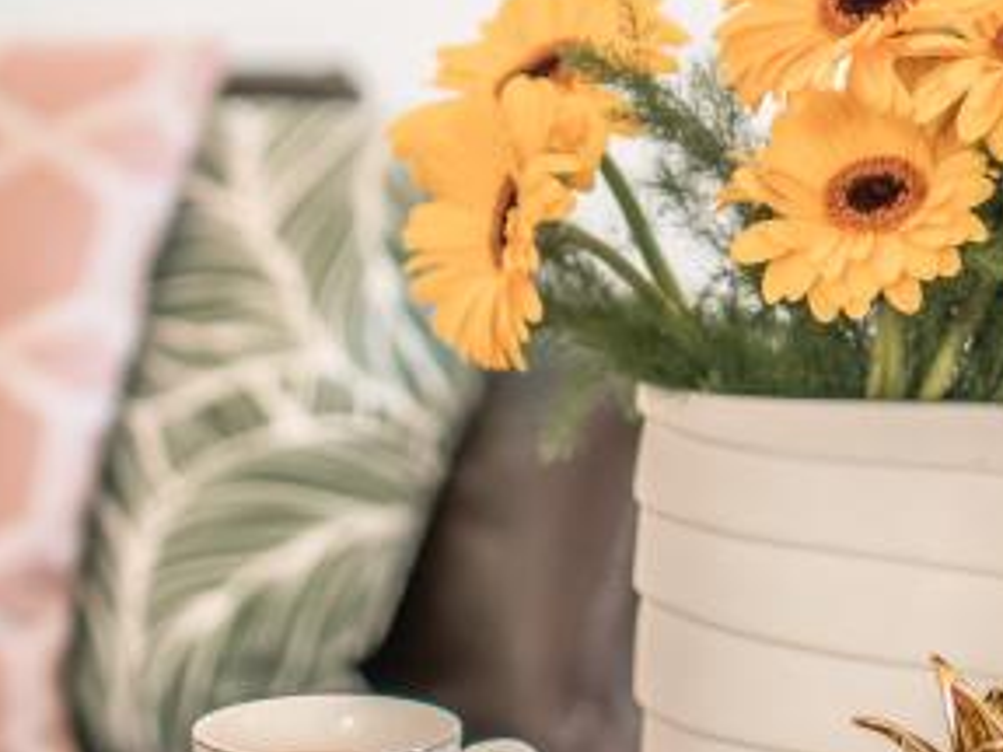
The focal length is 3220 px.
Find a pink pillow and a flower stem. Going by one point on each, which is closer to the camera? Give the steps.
Pink pillow: at (12, 362), depth ≈ 185.5 cm
Flower stem: at (641, 232), depth ≈ 114.6 cm
Compare the depths: 114.6 < 185.5
Closer to the camera: flower stem
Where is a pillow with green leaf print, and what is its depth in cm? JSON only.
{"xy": [263, 438], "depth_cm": 184.4}
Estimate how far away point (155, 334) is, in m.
1.90
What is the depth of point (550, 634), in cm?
177.9
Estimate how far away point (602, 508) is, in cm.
178.4
